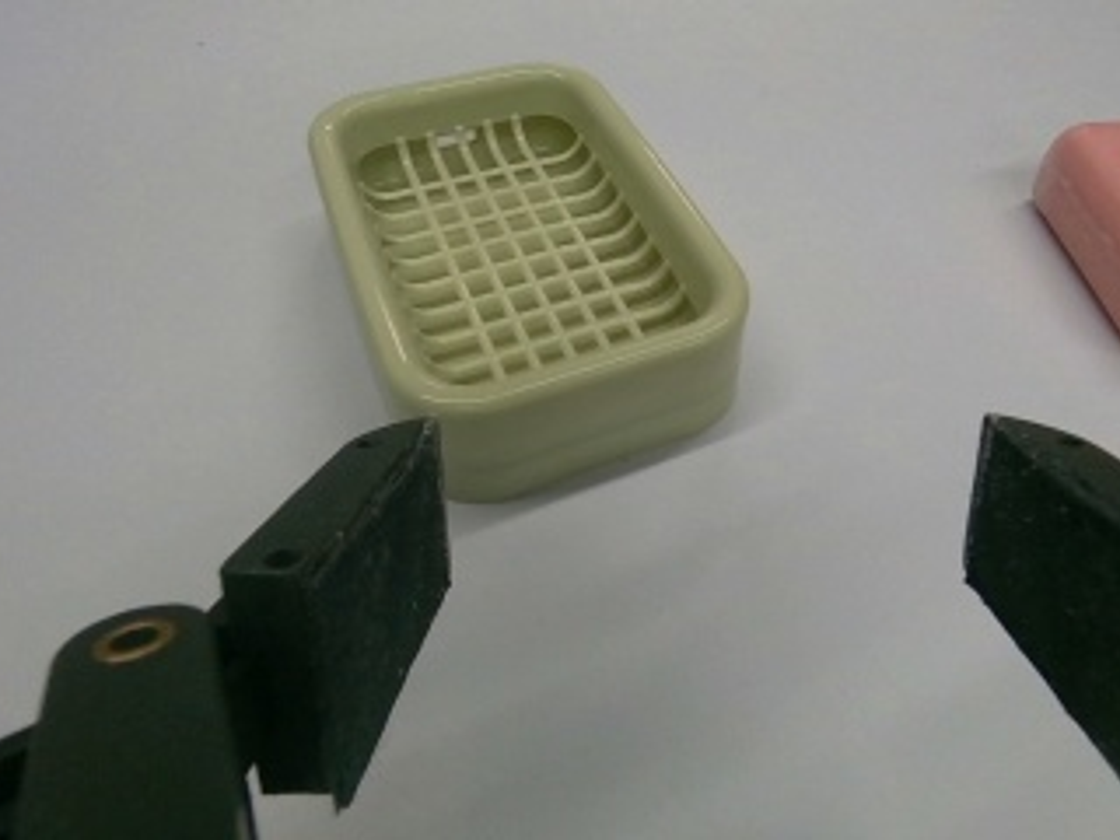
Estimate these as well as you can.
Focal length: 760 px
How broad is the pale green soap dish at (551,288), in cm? around 8.3cm
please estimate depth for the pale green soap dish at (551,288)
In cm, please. around 19.5cm
